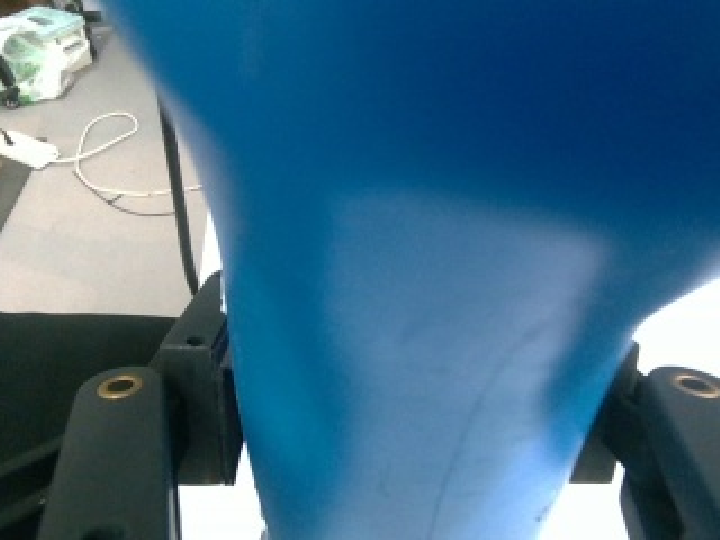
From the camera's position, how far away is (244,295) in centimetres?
5.9

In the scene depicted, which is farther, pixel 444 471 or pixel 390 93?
pixel 444 471

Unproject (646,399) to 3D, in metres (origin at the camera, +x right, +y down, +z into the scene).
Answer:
(0.041, 0.019, 0.072)

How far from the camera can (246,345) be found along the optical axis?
65 mm

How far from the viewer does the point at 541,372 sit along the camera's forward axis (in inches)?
2.32

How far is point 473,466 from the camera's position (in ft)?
0.222

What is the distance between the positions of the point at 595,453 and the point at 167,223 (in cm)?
136.2

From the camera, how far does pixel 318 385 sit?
0.061m

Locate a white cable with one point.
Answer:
(97, 140)

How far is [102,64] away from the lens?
79.12 inches

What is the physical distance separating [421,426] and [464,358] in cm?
1.2

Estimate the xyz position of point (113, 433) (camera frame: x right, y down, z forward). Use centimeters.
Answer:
(-3.1, 2.1, 6.0)

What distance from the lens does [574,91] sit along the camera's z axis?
4.0 centimetres

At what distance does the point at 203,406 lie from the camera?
75 millimetres

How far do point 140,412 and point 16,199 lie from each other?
169.5cm

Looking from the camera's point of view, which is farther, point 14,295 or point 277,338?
point 14,295

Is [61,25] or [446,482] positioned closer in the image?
[446,482]

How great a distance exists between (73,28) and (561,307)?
2317 mm

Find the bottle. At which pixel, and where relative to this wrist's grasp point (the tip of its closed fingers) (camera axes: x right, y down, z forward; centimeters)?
(442, 293), offset (0.6, -0.4, -6.1)
